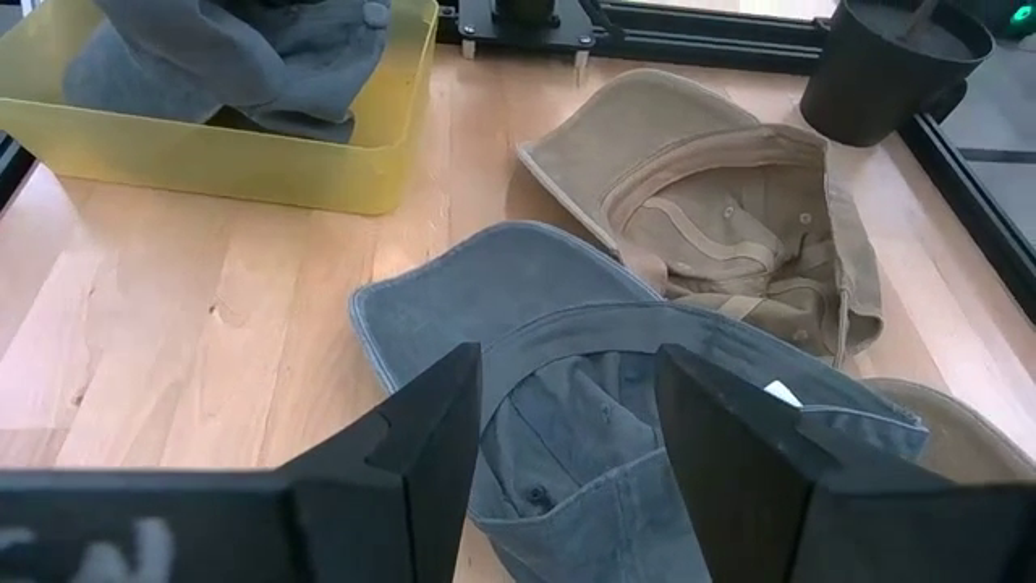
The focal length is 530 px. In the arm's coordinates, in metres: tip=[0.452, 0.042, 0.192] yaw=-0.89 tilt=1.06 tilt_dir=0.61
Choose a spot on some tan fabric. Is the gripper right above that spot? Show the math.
Tan fabric: at (973, 454)
Where the gripper would land: (500, 543)
Gap right in the picture: about 0.241 m
Gap up in the picture: about 0.050 m
Picture right, in the arm's axes = (cos(yaw), sin(yaw)) = (cos(-0.89), sin(-0.89)) = (0.629, -0.777)
Picture up, in the arm's axes = (-sin(yaw), cos(yaw)) = (0.777, 0.629)
Move = gap right * picture right + gap up * picture up = 0.241 * (0.629, -0.777) + 0.050 * (0.777, 0.629) = (0.190, -0.156) m
Target = tip + move = (0.452, 0.042) + (0.190, -0.156) = (0.642, -0.114) m
Distance to move = sqrt(0.190^2 + (-0.156)^2) = 0.246 m
Lined up (within 0.02 m)? 0.246 >= 0.02, so no
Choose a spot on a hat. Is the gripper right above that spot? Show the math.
Hat: at (692, 183)
Where the gripper would land: (500, 543)
Gap right in the picture: about 0.144 m
Gap up in the picture: about 0.267 m
Picture right, in the arm's axes = (cos(yaw), sin(yaw)) = (cos(-0.89), sin(-0.89)) = (0.629, -0.777)
Picture up, in the arm's axes = (-sin(yaw), cos(yaw)) = (0.777, 0.629)
Move = gap right * picture right + gap up * picture up = 0.144 * (0.629, -0.777) + 0.267 * (0.777, 0.629) = (0.298, 0.056) m
Target = tip + move = (0.452, 0.042) + (0.298, 0.056) = (0.750, 0.098) m
Distance to move = sqrt(0.298^2 + 0.056^2) = 0.303 m
Lined up (within 0.02 m)? 0.303 >= 0.02, so no
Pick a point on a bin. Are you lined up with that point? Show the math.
Bin: at (106, 146)
Where the gripper would land: (500, 543)
Gap right in the picture: about -0.250 m
Gap up in the picture: about 0.216 m
Picture right, in the arm's axes = (cos(yaw), sin(yaw)) = (cos(-0.89), sin(-0.89)) = (0.629, -0.777)
Picture up, in the arm's axes = (-sin(yaw), cos(yaw)) = (0.777, 0.629)
Move = gap right * picture right + gap up * picture up = -0.250 * (0.629, -0.777) + 0.216 * (0.777, 0.629) = (0.011, 0.330) m
Target = tip + move = (0.452, 0.042) + (0.011, 0.330) = (0.463, 0.372) m
Distance to move = sqrt(0.011^2 + 0.330^2) = 0.330 m
Lined up (within 0.02 m)? 0.330 >= 0.02, so no
